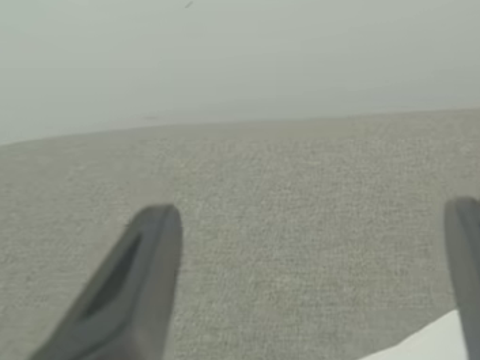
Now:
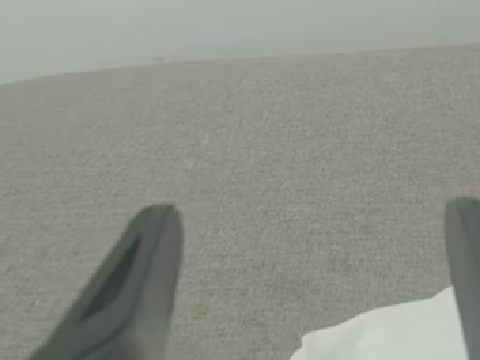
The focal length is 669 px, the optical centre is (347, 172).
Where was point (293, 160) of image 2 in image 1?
[283, 230]
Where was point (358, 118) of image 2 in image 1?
[346, 187]
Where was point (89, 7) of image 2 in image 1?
[84, 67]
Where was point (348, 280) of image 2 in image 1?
[337, 353]
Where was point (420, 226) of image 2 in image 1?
[406, 298]
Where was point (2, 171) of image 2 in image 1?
out of view
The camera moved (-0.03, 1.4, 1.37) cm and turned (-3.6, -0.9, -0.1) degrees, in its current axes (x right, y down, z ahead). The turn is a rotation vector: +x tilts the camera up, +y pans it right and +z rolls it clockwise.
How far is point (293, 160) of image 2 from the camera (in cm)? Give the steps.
Same point in image 1: (283, 230)
Lens distortion: small
Without the rotation = (283, 230) rotated by (3.6, 0.9, 0.1) degrees = (294, 188)
Disparity in y = 188 - 160 = 28 px
Pixels from centre = 188 - 172 = 16 px
Depth = (focal length · move down - pixels from centre · move ahead) / disparity = (669 · 1.4 - 16 · 1.37) / 28 = (936.6 - 21.92) / 28 = 914.68 / 28 = 32.7 cm
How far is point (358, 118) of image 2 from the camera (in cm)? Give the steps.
Same point in image 1: (346, 187)
Lens distortion: small
Without the rotation = (346, 187) rotated by (3.6, 0.9, 0.1) degrees = (357, 145)
Disparity in y = 145 - 118 = 27 px
Pixels from centre = 145 - 172 = -27 px
Depth = (focal length · move down - pixels from centre · move ahead) / disparity = (669 · 1.4 - (-27) · 1.37) / 27 = (936.6 - (-36.99)) / 27 = 973.59 / 27 = 36.1 cm
